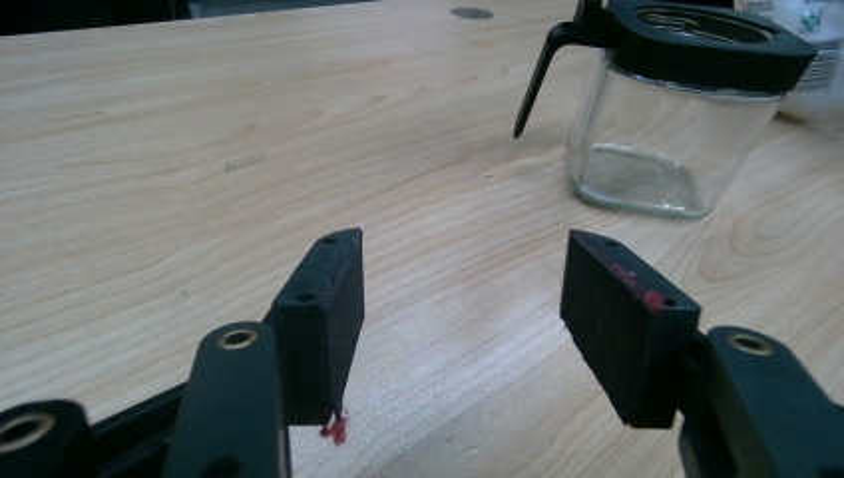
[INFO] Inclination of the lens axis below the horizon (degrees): 41°
